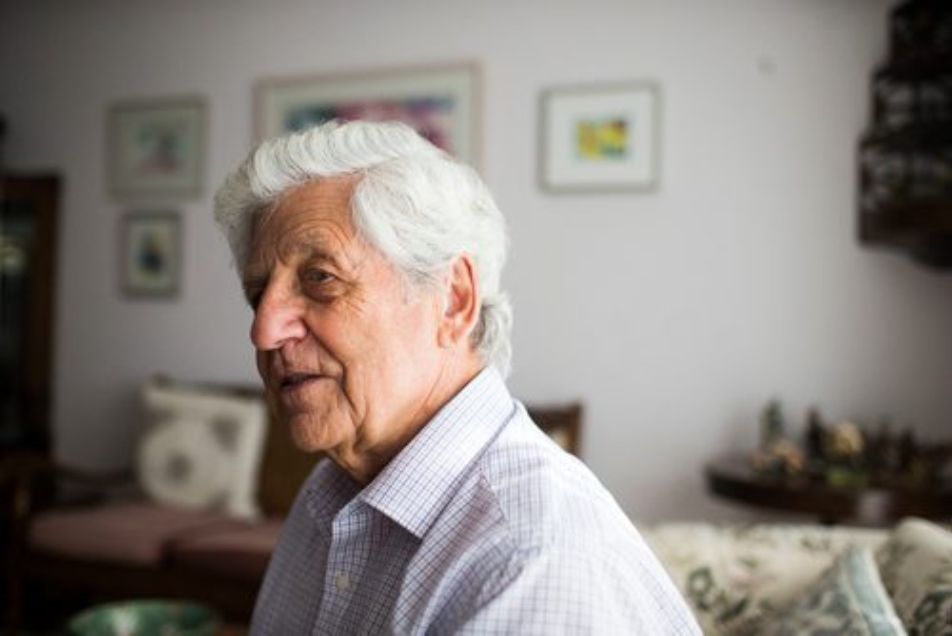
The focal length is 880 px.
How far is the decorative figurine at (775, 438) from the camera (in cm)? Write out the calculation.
Edges: (777, 400), (777, 477)
True size ~ 25.6 cm
Size in pixels = 477 - 400 = 77 px
Depth = focal length * true size / size in pixels = 880 * 25.6 / 77 = 292.6 cm
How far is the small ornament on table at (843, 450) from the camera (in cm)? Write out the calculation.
Edges: (844, 421), (846, 487)
True size ~ 21.6 cm
Size in pixels = sqrt((846 - 844)**2 + (487 - 421)**2) = 66 px
Depth = focal length * true size / size in pixels = 880 * 21.6 / 66 = 288.0 cm
